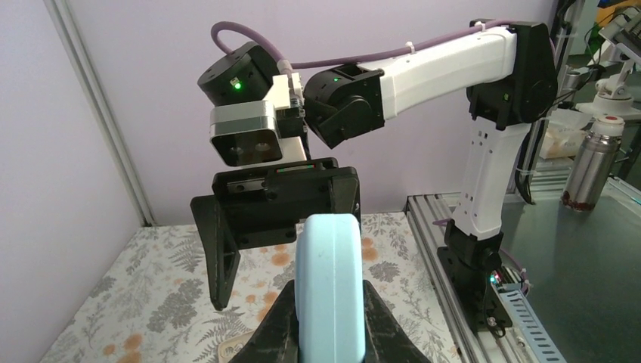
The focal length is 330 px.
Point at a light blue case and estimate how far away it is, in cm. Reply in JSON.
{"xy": [328, 283], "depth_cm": 6.6}
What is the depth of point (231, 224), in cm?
27.0
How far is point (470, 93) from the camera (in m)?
0.46
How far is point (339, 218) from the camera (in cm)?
7.4
